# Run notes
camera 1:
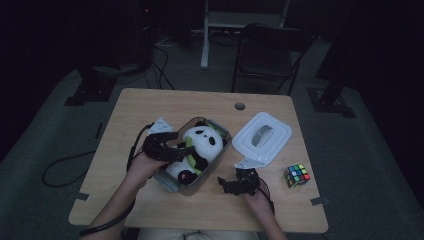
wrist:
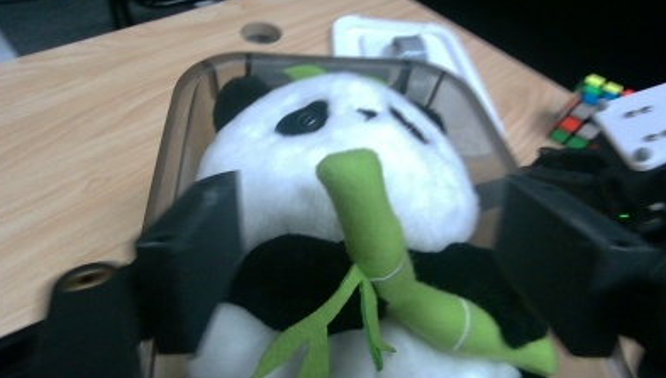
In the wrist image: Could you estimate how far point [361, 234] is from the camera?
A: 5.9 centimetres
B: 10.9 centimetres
B
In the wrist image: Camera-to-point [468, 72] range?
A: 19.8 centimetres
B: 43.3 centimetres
B
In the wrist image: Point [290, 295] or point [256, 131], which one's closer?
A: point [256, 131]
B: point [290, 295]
B
